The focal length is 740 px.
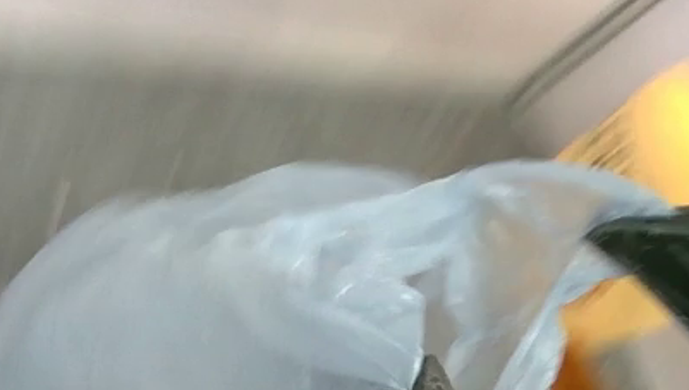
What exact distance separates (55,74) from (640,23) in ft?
2.190

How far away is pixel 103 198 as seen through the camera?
0.630 meters

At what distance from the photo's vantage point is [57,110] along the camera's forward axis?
0.651 metres

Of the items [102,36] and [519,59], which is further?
[519,59]

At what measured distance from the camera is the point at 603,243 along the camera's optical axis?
1.097 ft

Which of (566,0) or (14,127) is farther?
(566,0)

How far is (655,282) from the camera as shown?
13.10 inches

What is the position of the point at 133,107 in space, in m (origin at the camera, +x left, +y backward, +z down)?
(0.186, -0.695, -0.076)

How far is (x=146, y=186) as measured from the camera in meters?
0.658

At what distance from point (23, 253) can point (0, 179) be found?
63mm

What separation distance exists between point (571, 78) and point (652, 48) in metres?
0.118

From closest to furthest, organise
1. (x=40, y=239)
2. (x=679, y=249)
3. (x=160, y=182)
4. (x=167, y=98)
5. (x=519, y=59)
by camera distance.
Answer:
(x=679, y=249)
(x=40, y=239)
(x=160, y=182)
(x=167, y=98)
(x=519, y=59)

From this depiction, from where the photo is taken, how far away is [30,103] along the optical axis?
640 millimetres

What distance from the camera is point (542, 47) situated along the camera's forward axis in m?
0.973

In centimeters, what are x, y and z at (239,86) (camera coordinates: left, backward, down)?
(10.3, -78.0, -10.7)

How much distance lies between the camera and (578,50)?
3.195ft

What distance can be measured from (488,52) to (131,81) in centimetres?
44.6

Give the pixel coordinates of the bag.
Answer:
(212, 323)
